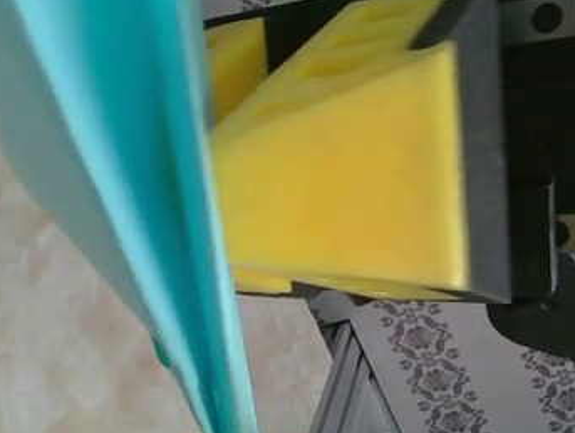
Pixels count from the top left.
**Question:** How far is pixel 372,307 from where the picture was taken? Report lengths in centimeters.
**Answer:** Roughly 76.5 cm.

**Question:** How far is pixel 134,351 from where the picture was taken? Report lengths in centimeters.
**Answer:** Roughly 40.7 cm.

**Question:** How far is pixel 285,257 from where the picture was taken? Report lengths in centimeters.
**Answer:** Roughly 7.6 cm.

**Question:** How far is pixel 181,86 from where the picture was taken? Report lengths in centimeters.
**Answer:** Roughly 6.9 cm.

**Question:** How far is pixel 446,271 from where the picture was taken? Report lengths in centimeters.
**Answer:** Roughly 8.3 cm.

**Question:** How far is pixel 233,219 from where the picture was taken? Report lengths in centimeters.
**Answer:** Roughly 7.4 cm.

